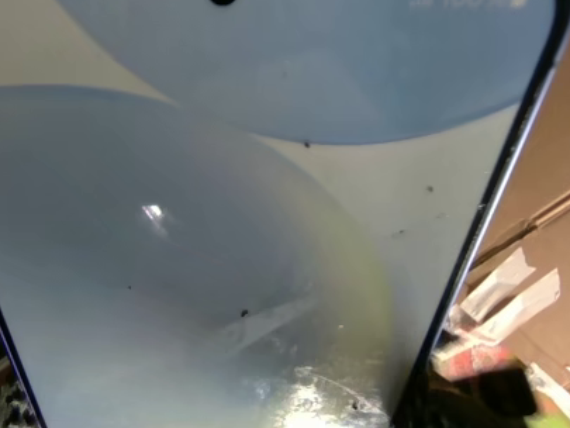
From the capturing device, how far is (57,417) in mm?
84

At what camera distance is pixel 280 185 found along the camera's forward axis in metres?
0.06

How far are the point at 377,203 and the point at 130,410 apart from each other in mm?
62

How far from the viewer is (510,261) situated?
93.5cm

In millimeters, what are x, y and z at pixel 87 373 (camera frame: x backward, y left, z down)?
(-78, 36, 29)

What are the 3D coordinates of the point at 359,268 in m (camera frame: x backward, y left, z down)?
(-0.071, -0.011, 0.008)

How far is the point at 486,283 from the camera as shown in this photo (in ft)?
3.18

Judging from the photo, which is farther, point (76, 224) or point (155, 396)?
point (155, 396)

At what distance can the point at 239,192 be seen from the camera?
0.206 feet

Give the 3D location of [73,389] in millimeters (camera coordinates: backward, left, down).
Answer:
(-80, 39, 33)

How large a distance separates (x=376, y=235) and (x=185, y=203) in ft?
0.09

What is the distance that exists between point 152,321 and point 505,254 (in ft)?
3.17

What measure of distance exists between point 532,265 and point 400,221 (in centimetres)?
96.9

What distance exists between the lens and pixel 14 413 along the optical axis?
7.7 cm

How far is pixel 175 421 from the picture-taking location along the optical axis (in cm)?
8.9

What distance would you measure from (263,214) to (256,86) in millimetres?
18

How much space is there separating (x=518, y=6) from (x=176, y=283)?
5.6 cm

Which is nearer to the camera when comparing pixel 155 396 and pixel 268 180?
pixel 268 180

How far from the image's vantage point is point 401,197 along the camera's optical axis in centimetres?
6.5

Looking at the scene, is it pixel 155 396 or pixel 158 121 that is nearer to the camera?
pixel 158 121

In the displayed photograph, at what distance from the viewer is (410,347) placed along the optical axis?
0.08 metres
